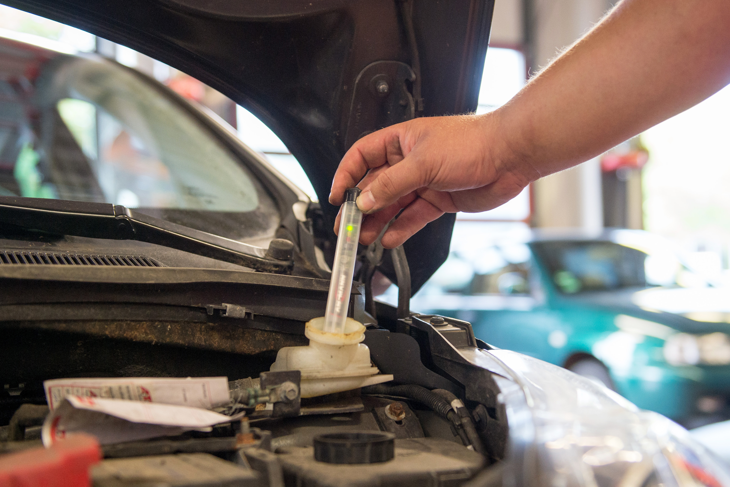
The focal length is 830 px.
Q1. How much does the round black cap at pixel (355, 447) measure along its longest side? Measure in centimeters. Digits only.
A1. 5.5

Q2. please estimate depth for the round black cap at pixel (355, 447)
Measure in centimeters. Digits only.
A2. 57.2

